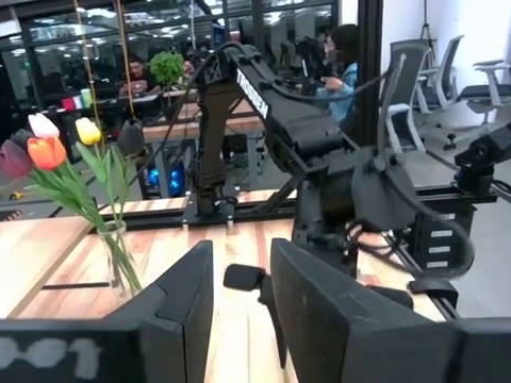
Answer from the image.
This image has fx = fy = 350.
How far off is the bloom at x=46, y=148 from the hand's fingertips? (Unit: centimetres) 39.2 centimetres.
right of the claw: the pink tulip at x=13, y=160? Yes or no? No.
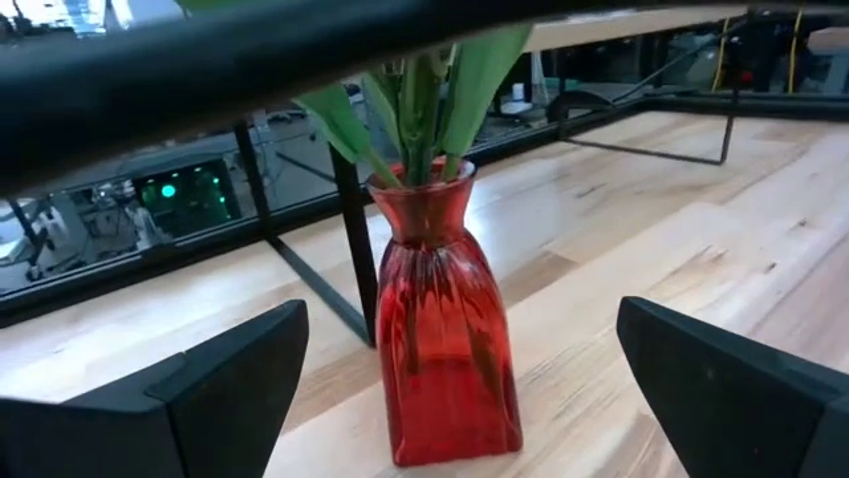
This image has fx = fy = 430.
How far off is the red vase at x=443, y=343 from the hand's fingertips? (Unit: centimetres) 4.3 centimetres.
